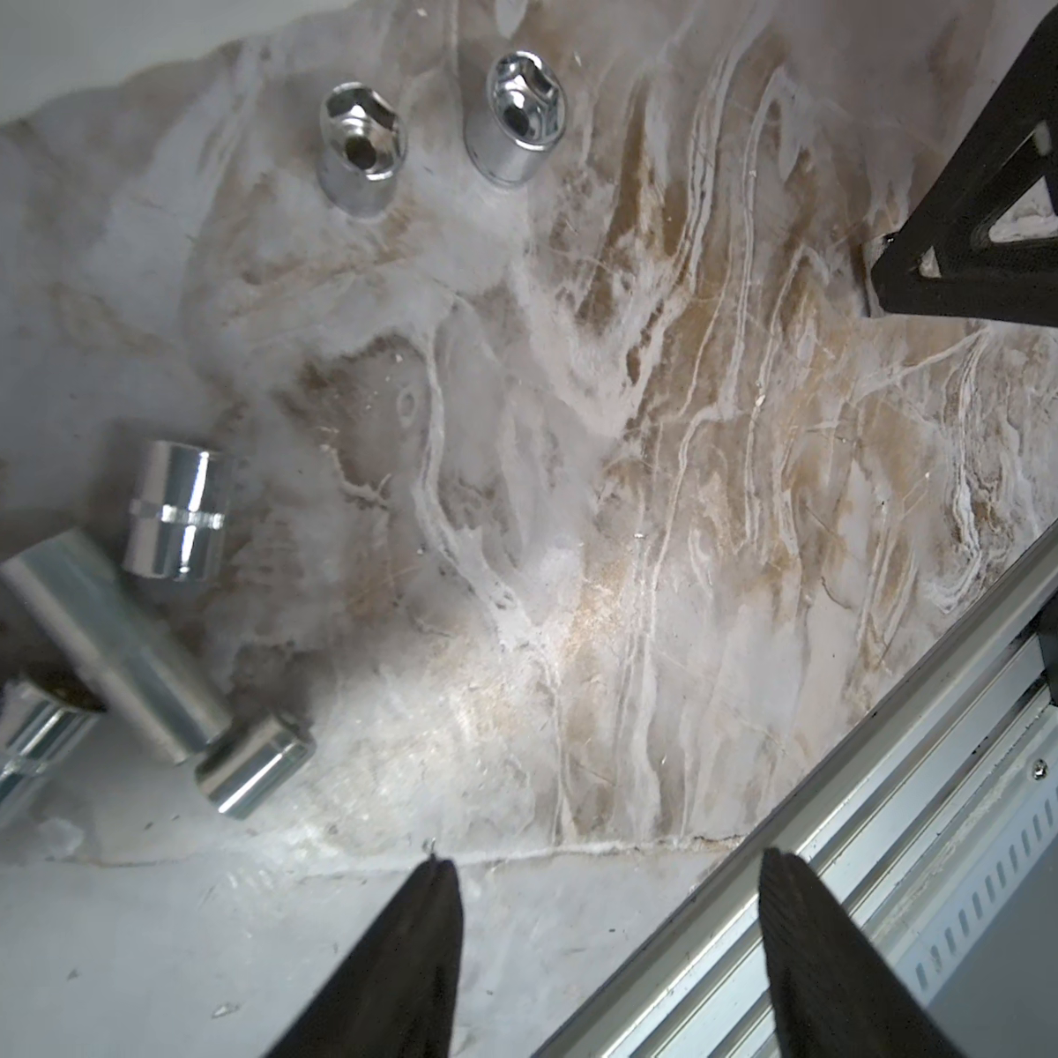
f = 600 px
I'm curious how wide the chrome socket near (361, 156) is.
0.017 m

